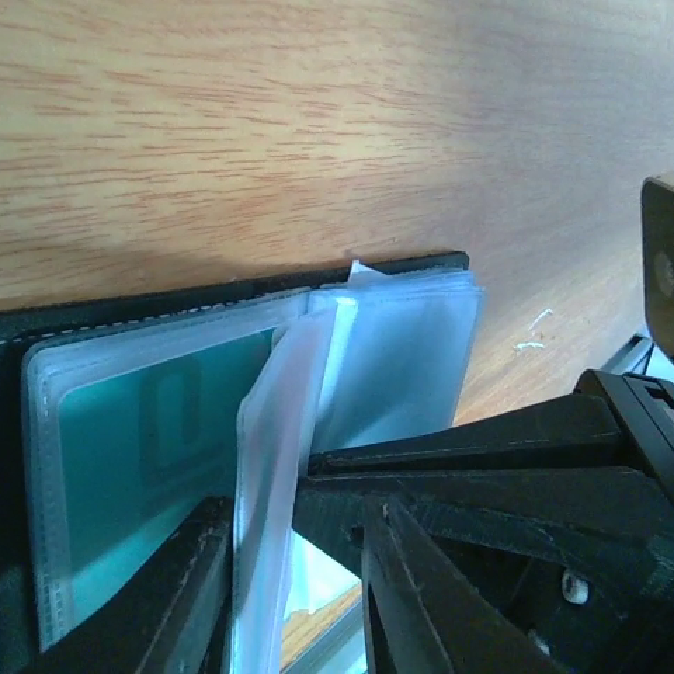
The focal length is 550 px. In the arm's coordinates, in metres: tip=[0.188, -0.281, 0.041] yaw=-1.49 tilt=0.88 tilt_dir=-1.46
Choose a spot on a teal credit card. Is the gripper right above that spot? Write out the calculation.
Teal credit card: pixel (150, 431)
Going straight down, the gripper lands at: (210, 470)
Offset right in the image ≈ -0.012 m
Offset up in the image ≈ 0.015 m
Image right, in the arm's axes = (cos(yaw), sin(yaw)) = (cos(-1.49), sin(-1.49)) = (0.081, -0.997)
Image up, in the arm's axes = (-sin(yaw), cos(yaw)) = (0.997, 0.081)
Move = offset right * image right + offset up * image up = -0.012 * (0.081, -0.997) + 0.015 * (0.997, 0.081) = (0.014, 0.013) m
Goal = tip + move = (0.188, -0.281) + (0.014, 0.013) = (0.202, -0.268) m
Length of the move = sqrt(0.014^2 + 0.013^2) = 0.019 m
Lined up (within 0.02 m)? 0.019 < 0.02, so yes
